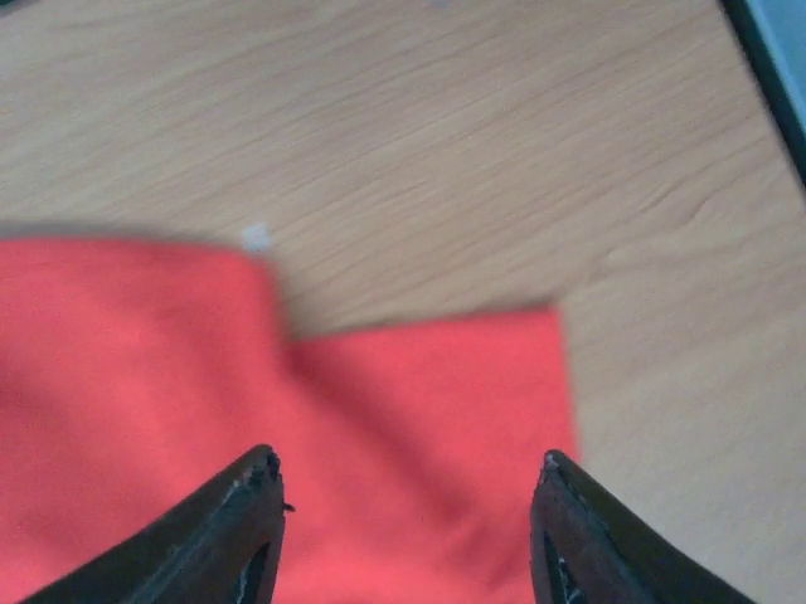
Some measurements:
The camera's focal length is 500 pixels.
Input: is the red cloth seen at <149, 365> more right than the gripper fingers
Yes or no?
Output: No.
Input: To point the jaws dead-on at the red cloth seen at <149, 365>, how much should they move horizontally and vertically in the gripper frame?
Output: It's 10.6 cm left and 4.3 cm down in the gripper's frame.
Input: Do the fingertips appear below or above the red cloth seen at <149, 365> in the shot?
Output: The fingertips appear below the red cloth seen at <149, 365> in the shot.
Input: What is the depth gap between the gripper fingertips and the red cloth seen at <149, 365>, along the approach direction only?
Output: Close to 9.3 cm.
